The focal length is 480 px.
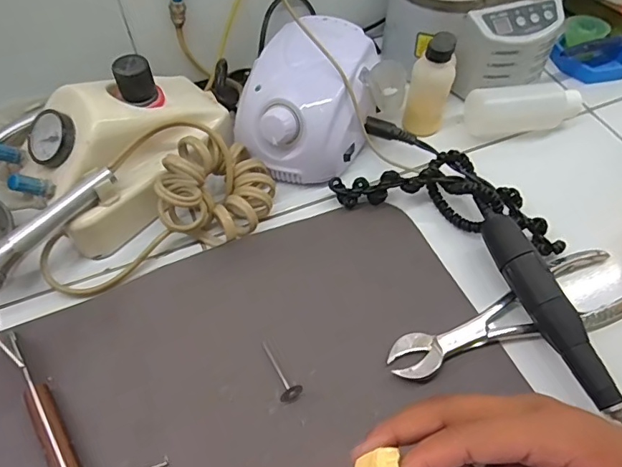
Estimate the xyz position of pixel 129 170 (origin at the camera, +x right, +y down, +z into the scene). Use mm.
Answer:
(-140, -48, 371)

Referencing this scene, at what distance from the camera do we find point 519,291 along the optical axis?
33.2 cm

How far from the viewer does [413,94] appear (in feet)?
1.40

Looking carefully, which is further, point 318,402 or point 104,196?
point 104,196

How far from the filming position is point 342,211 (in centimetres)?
39.9

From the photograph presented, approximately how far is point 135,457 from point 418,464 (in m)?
0.17

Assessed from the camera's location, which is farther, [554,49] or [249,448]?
[554,49]

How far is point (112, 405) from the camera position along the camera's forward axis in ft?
1.01

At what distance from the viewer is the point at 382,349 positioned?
1.078 ft

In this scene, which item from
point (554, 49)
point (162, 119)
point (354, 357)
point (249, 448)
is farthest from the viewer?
point (554, 49)

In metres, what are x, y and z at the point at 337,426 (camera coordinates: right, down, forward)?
(0.017, 0.122, 0.302)

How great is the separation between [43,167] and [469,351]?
33.4 centimetres

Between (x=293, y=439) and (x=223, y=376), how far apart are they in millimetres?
61

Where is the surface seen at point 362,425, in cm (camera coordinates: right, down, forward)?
(3.3, 12.2, 30.3)

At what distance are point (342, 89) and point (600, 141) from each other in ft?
0.92

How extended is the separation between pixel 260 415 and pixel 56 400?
0.13m

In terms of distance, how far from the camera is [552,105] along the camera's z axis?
1.423 ft

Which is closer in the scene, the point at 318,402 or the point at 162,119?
the point at 318,402

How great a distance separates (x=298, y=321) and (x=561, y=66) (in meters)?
0.40

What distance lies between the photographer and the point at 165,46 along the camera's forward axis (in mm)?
459

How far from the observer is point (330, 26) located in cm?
42.1

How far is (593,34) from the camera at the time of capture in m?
0.51

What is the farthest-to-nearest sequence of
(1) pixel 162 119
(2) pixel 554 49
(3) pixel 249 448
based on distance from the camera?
1. (2) pixel 554 49
2. (1) pixel 162 119
3. (3) pixel 249 448
